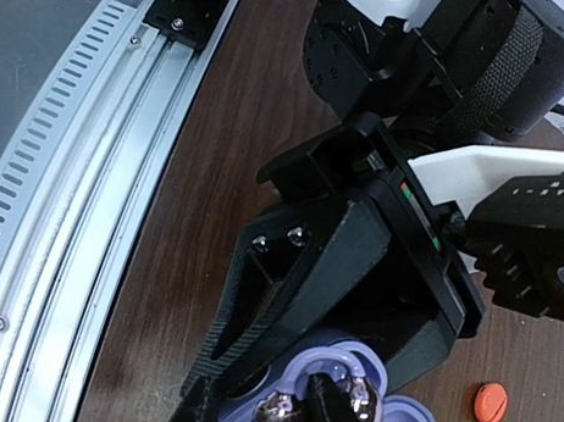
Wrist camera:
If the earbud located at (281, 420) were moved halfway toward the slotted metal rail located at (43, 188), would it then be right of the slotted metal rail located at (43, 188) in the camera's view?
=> yes
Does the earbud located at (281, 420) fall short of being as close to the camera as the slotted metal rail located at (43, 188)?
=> no
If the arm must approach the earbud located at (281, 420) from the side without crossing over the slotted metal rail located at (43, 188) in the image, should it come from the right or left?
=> right
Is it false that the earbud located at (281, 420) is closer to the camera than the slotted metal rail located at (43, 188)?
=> no
